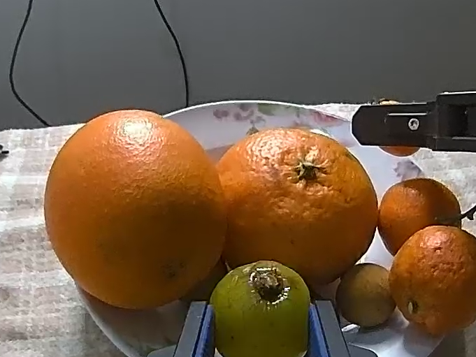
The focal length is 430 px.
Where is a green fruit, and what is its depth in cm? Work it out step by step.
Position in the image: (259, 301)
Endpoints: (214, 317), (307, 317)
Size in the image = 307 - 214 = 93 px
Real size: about 2.6 cm
Depth = focal length * real size / size in the image = 430 * 2.6 / 93 = 12.0 cm
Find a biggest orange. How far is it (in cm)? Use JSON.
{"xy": [135, 219], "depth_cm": 12.1}
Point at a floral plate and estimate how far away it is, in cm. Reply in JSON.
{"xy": [220, 124], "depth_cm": 24.7}
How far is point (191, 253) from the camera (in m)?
0.131
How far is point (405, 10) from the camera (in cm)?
58.2
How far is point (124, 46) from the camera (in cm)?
50.6
